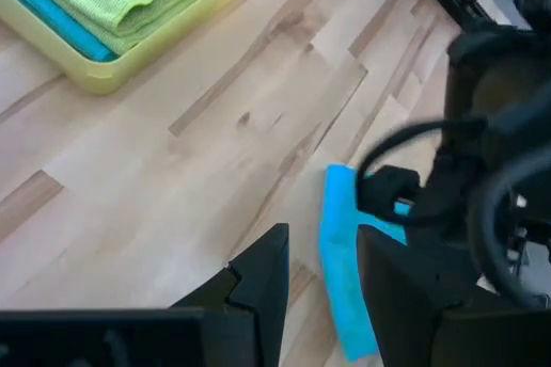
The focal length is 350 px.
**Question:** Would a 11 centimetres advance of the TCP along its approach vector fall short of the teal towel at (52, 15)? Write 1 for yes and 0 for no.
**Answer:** 1

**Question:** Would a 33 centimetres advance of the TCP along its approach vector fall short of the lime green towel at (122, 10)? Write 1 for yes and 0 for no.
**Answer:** 0

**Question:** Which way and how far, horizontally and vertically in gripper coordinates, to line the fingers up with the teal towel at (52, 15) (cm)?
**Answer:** Move 19.7 centimetres left and 8.4 centimetres up.

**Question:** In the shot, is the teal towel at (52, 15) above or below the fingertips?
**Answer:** In the shot, the teal towel at (52, 15) is above the fingertips.

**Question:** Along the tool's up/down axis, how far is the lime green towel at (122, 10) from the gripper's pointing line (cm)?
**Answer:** Moving 8.8 centimetres up aligns it.

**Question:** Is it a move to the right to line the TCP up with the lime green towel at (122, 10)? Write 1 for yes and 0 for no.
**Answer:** 0

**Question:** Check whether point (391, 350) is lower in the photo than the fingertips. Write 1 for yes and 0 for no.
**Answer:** 1.

